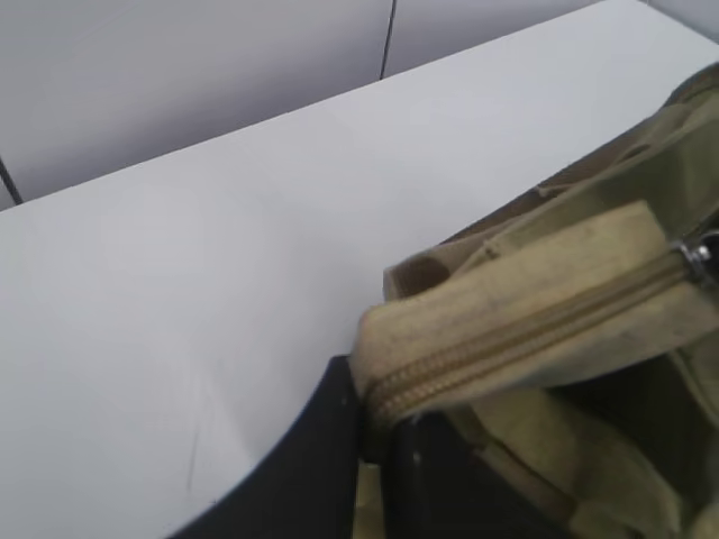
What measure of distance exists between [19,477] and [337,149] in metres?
0.306

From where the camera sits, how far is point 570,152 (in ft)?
1.598

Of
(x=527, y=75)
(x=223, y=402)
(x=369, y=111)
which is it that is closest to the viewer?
(x=223, y=402)

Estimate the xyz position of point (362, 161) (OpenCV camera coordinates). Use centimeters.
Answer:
(0.2, -7.4, 45.1)

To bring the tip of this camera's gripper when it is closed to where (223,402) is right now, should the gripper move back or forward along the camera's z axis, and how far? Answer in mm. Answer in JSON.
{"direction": "forward", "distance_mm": 195}

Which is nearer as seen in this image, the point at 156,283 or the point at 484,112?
the point at 156,283

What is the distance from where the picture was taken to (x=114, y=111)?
406mm

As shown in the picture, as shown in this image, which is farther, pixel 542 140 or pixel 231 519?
pixel 542 140

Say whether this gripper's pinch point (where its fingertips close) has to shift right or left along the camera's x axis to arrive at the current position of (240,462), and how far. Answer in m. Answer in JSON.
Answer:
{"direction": "left", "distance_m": 0.065}

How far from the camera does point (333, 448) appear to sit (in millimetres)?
82

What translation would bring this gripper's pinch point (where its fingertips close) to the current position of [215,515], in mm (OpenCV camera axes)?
(-19, -1, -55)

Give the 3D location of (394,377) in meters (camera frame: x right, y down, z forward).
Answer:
(0.006, 0.022, 0.094)

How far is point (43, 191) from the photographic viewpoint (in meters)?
0.408

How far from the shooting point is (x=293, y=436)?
3.37 inches

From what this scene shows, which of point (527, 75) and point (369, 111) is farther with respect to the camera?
point (527, 75)

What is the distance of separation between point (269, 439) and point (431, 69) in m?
0.388

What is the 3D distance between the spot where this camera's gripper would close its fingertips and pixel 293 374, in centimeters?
21.8

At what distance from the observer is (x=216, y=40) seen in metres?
0.421

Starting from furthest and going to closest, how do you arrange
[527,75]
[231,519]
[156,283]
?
1. [527,75]
2. [156,283]
3. [231,519]

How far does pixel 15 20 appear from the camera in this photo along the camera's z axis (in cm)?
32.3

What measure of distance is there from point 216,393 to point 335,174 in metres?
0.197

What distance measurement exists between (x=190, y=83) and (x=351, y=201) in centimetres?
15.5

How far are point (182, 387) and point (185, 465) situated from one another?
4.4 cm

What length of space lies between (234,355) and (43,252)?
14.8cm

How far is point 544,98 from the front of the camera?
53.3 centimetres

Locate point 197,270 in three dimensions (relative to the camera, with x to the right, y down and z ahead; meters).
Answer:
(-0.108, 0.013, 0.369)

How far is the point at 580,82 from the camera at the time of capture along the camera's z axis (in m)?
0.556
